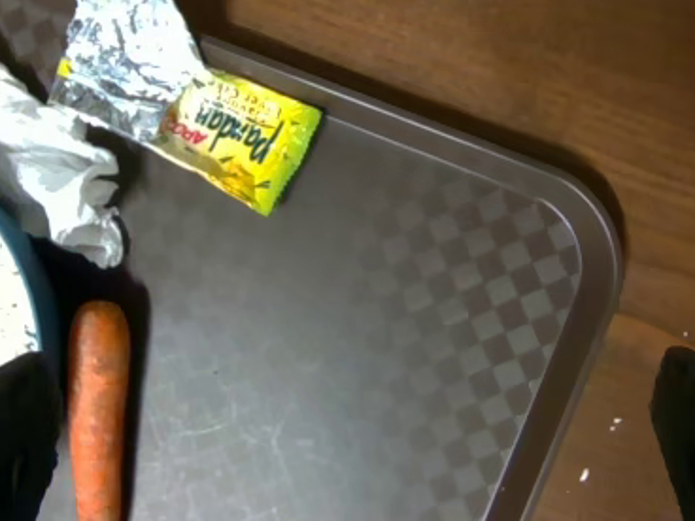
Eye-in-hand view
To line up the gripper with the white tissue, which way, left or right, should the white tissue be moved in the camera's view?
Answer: Right.
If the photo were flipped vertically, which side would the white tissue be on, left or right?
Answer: Left.
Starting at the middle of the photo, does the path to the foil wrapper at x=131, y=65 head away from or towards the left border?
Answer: Towards.
